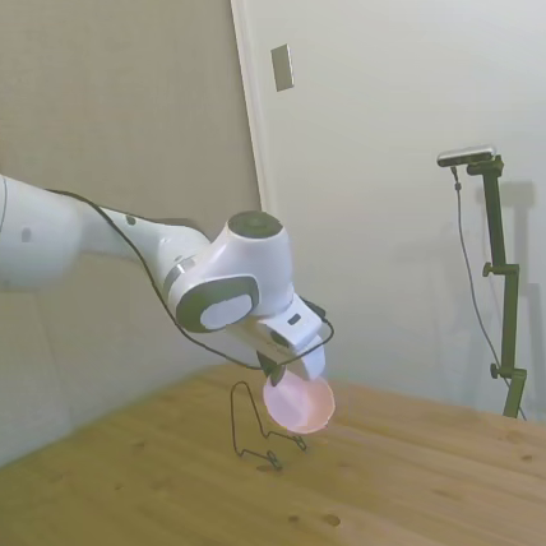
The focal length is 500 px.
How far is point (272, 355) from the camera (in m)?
0.783
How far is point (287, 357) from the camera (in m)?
0.755
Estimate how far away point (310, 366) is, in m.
0.727
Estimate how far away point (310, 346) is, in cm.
72.0
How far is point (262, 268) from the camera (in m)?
0.638
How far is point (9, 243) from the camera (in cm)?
43.6
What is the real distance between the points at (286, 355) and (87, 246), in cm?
31.3
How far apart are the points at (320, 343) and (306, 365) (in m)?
0.038
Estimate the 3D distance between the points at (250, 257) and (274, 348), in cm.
19.2
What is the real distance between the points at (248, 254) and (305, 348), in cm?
17.3
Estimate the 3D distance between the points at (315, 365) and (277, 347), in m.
0.067
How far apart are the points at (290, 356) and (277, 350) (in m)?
0.026
